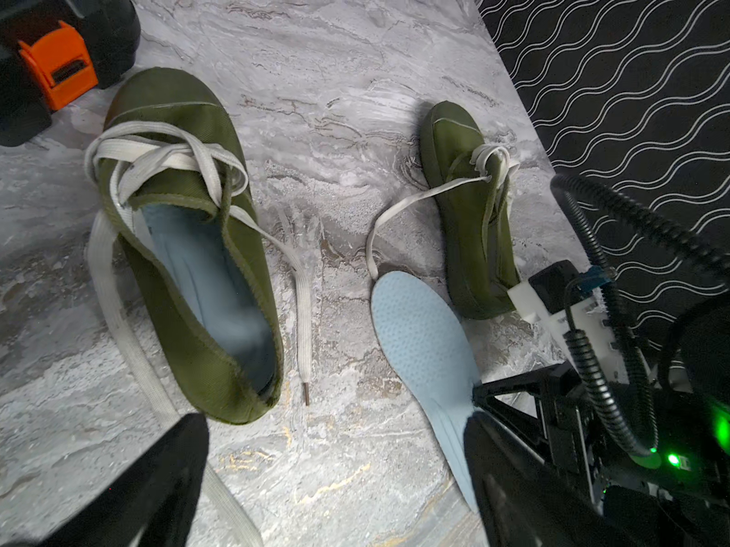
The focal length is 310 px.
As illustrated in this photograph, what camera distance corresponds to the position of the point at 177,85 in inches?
8.79

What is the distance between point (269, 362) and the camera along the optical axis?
0.211 metres

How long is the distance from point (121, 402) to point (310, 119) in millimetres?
293

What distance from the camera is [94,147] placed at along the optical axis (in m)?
0.151

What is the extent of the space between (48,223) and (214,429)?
0.182 meters

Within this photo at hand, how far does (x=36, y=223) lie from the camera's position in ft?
0.632

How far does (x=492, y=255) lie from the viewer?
1.120 ft

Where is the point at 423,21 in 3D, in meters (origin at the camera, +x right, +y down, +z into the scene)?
(0.091, -0.375, 0.480)

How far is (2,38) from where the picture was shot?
5.91 inches

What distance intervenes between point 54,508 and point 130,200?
0.179 meters

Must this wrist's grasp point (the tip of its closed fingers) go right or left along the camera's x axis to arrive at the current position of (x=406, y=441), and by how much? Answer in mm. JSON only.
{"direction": "right", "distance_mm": 46}

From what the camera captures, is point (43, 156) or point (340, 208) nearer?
point (43, 156)

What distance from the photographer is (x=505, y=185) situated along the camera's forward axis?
350mm

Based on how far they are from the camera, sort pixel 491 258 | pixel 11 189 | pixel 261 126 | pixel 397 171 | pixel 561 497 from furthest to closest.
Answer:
pixel 397 171 → pixel 491 258 → pixel 261 126 → pixel 11 189 → pixel 561 497

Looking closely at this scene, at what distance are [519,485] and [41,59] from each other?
304 mm

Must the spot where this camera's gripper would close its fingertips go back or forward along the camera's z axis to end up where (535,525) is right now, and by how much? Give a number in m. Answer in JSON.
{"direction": "back", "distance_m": 0.029}

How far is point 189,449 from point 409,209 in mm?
326

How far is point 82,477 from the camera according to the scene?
0.597ft

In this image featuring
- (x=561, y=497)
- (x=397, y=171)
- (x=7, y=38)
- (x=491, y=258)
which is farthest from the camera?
(x=397, y=171)

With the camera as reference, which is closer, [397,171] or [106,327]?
[106,327]

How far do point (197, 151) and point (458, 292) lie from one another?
0.925 feet

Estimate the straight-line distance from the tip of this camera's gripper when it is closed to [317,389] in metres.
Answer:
0.182

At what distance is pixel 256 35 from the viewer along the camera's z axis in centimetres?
31.7

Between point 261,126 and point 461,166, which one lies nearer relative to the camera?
point 261,126

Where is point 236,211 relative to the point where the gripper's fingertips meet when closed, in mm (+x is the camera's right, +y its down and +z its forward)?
(-73, -83, 88)

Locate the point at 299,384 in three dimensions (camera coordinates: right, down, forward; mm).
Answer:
(-57, 88, 261)

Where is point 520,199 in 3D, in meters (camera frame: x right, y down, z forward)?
(0.235, -0.108, 0.489)
